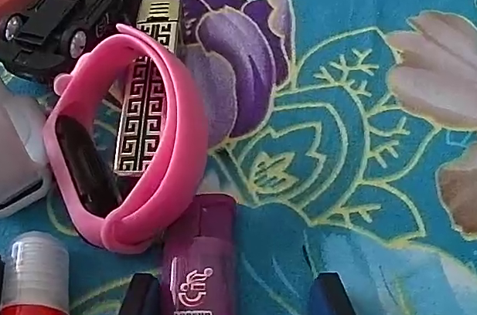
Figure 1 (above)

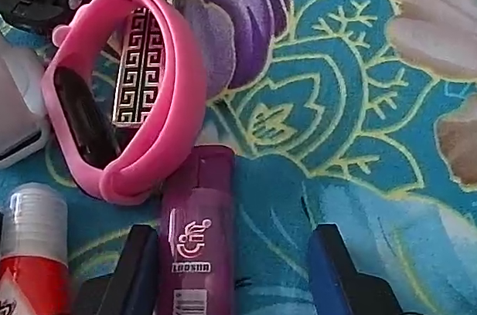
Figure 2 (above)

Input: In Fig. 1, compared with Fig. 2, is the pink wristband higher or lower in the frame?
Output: lower
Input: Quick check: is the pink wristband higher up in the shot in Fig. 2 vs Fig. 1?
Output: yes
